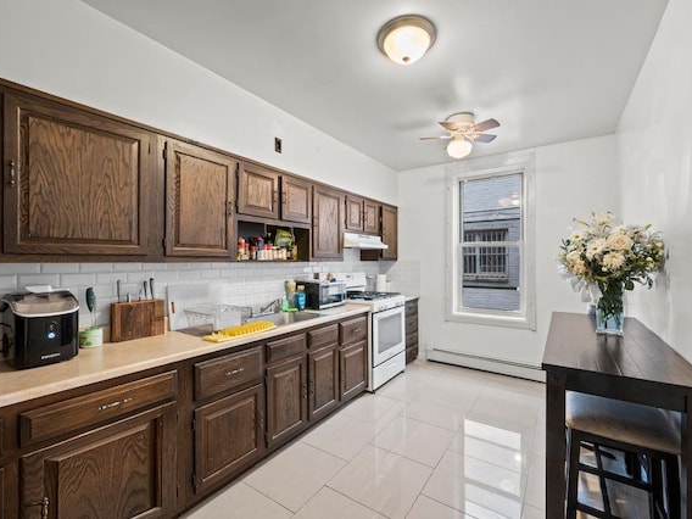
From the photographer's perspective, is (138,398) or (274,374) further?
(274,374)

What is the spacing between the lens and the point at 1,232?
57.6 inches

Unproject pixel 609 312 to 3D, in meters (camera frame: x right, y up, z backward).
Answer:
(1.51, -0.30, -1.83)

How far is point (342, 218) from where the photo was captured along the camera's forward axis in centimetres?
358

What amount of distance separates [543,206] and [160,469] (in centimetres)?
417

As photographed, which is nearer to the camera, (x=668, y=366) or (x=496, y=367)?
(x=668, y=366)

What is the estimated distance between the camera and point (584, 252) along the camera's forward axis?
5.97ft

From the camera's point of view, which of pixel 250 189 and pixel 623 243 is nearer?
pixel 623 243

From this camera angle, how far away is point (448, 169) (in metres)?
4.36

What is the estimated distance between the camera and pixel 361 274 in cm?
434

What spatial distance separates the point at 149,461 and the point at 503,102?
3.46m

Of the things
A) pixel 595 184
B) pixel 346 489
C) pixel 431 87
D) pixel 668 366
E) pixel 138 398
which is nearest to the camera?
pixel 668 366

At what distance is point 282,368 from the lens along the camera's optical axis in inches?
94.2

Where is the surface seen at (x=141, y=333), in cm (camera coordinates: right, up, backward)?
(-128, -46, -208)

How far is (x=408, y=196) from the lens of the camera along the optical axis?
185 inches

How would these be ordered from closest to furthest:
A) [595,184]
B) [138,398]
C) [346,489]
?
[138,398]
[346,489]
[595,184]

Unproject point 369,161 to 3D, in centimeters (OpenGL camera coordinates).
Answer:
(31, 127, -420)

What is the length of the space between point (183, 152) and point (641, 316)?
3.28 m

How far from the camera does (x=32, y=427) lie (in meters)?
1.29

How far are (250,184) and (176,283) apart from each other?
0.91 metres

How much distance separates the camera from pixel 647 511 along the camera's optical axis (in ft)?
5.82

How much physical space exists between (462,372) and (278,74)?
3.76 m

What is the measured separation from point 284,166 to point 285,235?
624 mm
